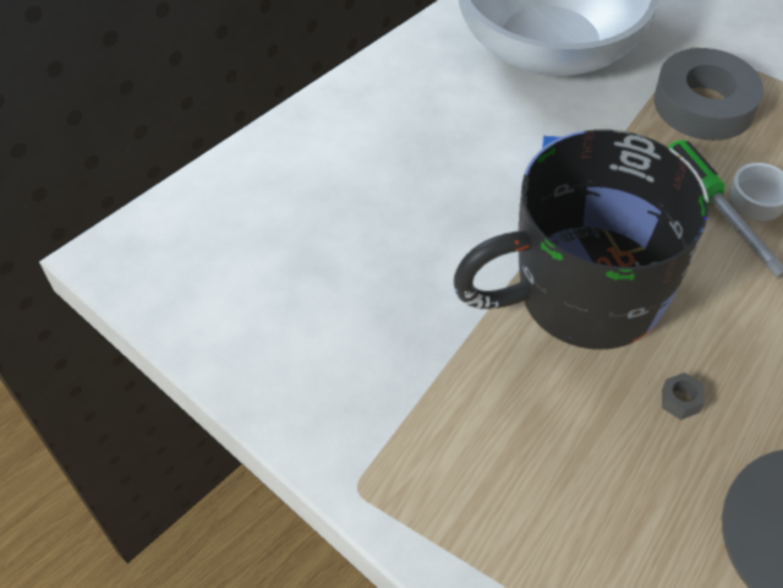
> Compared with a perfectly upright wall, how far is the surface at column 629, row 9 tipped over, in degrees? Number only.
36
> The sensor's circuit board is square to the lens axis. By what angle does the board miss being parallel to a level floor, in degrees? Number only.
37
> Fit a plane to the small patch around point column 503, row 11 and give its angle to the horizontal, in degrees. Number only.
35
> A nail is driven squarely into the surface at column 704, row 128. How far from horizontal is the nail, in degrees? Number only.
0
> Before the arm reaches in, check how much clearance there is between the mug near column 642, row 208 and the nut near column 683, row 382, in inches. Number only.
1
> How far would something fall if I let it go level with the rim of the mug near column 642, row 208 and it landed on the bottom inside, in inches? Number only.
3
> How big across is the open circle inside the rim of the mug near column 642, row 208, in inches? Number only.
3
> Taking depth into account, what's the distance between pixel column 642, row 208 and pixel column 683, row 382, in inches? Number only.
4
